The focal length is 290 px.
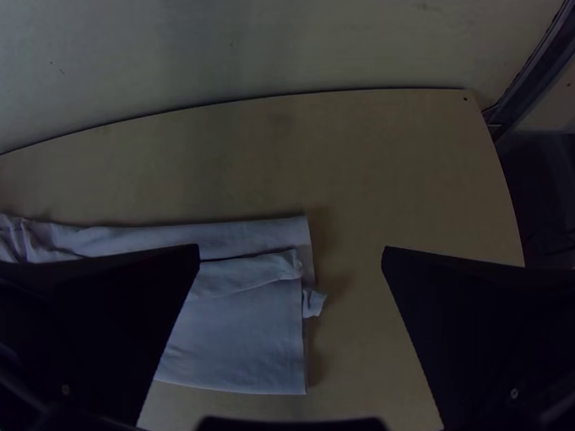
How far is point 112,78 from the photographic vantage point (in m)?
0.329

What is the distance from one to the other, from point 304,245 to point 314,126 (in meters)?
0.158

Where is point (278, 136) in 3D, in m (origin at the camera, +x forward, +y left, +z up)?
(0.369, 0.012, 0.103)

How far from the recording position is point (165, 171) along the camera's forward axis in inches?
14.44

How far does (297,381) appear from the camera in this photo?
28.7 centimetres

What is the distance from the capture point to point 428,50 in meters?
0.315

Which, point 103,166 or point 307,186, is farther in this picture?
point 103,166

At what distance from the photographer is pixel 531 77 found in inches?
12.90

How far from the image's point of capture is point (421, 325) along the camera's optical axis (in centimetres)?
7.9

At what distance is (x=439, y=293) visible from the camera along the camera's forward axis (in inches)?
2.76

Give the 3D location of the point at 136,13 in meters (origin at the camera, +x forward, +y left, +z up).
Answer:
(0.237, 0.176, 0.223)

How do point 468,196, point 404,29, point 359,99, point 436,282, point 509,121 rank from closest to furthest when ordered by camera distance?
point 436,282
point 404,29
point 468,196
point 359,99
point 509,121

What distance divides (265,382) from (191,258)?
25.7 cm

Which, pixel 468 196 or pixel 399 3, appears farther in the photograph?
pixel 468 196

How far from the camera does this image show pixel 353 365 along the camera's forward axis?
290mm

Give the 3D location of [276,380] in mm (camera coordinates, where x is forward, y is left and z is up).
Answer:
(288, 13, -187)

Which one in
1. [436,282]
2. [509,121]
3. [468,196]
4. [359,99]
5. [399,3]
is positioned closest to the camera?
[436,282]

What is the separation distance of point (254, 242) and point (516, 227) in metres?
0.352

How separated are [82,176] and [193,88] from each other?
0.230m

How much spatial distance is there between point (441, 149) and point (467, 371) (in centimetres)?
35.7

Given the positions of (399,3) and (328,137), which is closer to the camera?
(399,3)

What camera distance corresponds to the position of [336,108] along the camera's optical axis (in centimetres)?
37.5

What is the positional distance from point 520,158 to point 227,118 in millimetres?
760
